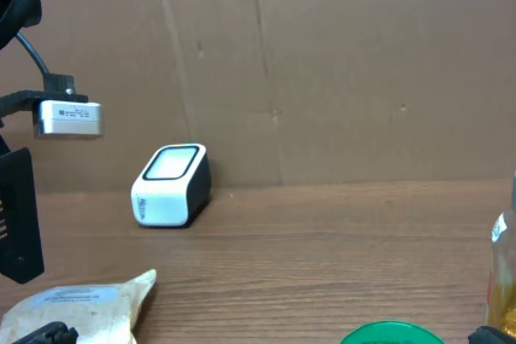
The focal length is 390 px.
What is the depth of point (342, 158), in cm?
61.3
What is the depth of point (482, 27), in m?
0.495
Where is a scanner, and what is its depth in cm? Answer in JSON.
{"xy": [170, 185], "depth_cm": 54.6}
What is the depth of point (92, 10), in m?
0.604
